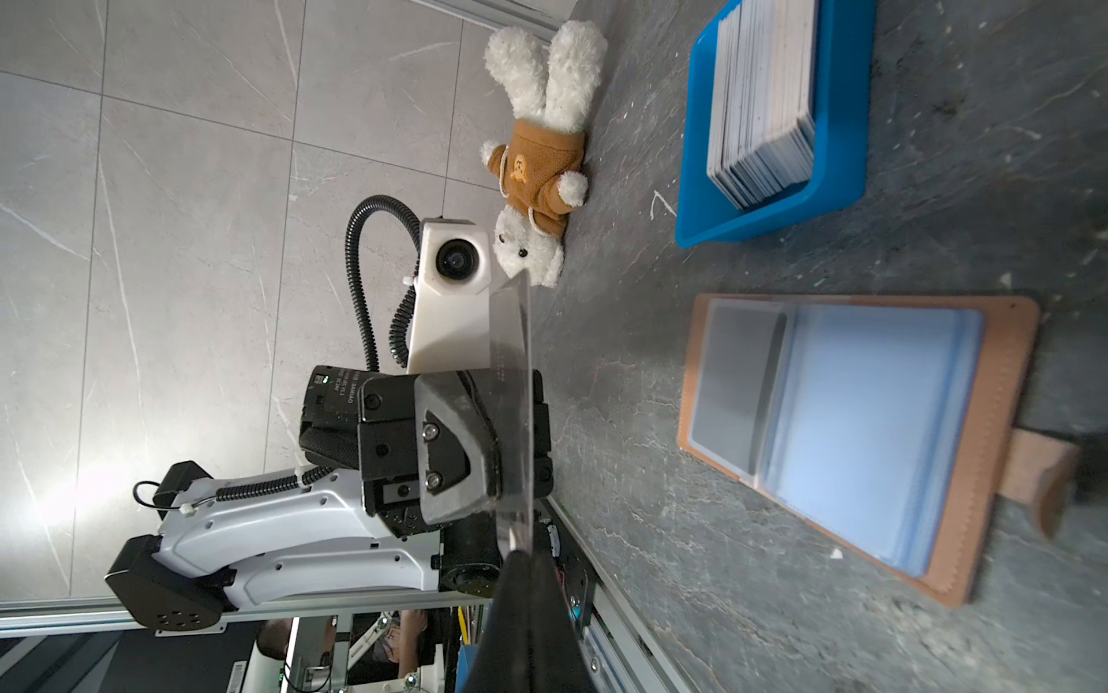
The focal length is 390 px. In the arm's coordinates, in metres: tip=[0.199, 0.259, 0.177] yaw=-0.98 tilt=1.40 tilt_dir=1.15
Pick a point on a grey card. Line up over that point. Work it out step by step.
Grey card: at (734, 384)
Spot straight below the gripper: (958, 570)
Gap right in the image ≈ -0.064 m
Gap up in the image ≈ 0.095 m
Image right, in the arm's axes = (cos(yaw), sin(yaw)) = (cos(-0.98), sin(-0.98)) = (0.557, -0.830)
Image up, in the arm's axes = (-sin(yaw), cos(yaw)) = (0.830, 0.557)
Move = gap right · image right + gap up · image up = -0.064 · (0.557, -0.830) + 0.095 · (0.830, 0.557) = (0.043, 0.106) m
New position = tip + move = (0.199, 0.259) + (0.043, 0.106) = (0.242, 0.365) m
Length of the move = √(0.043² + 0.106²) = 0.114 m
Lined up before the move (within 0.02 m)? 0.114 ≥ 0.02, so no
